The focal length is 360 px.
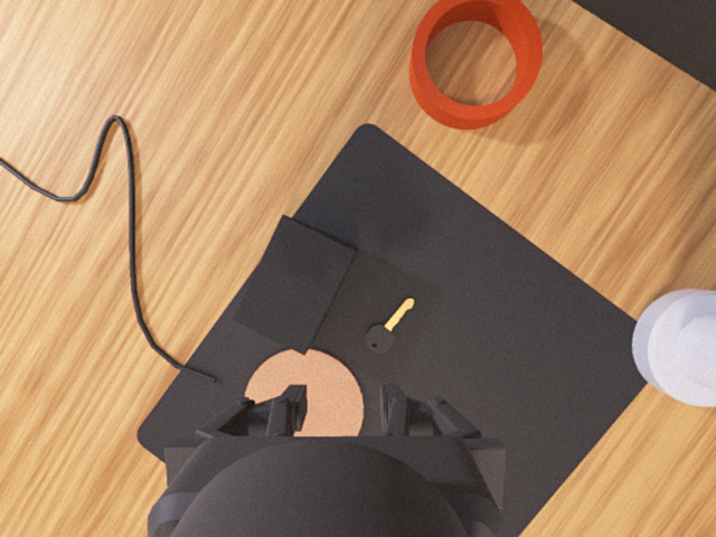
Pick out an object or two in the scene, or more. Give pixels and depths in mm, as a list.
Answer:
- coaster (324, 386): 307 mm
- box (294, 284): 266 mm
- key (384, 331): 303 mm

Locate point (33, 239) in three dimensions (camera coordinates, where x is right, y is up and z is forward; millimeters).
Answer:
(-282, 25, 316)

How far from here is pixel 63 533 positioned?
32.9 centimetres

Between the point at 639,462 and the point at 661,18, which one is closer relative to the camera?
the point at 639,462

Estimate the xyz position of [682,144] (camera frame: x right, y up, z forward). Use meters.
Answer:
(0.258, 0.098, 0.289)

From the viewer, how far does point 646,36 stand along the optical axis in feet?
1.337

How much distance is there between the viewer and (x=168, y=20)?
0.301 m

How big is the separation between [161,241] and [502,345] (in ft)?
0.988

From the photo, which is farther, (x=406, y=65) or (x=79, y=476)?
(x=79, y=476)

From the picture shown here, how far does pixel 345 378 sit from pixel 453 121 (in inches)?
8.84

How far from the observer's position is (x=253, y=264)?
0.308m

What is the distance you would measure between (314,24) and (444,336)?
277 millimetres

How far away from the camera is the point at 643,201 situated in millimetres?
292

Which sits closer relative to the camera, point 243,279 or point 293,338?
point 293,338

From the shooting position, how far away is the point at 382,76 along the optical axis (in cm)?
29.6

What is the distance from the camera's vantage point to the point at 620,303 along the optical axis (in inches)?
11.70

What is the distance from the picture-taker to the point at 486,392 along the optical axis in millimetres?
305

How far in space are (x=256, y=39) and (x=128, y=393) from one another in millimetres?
320
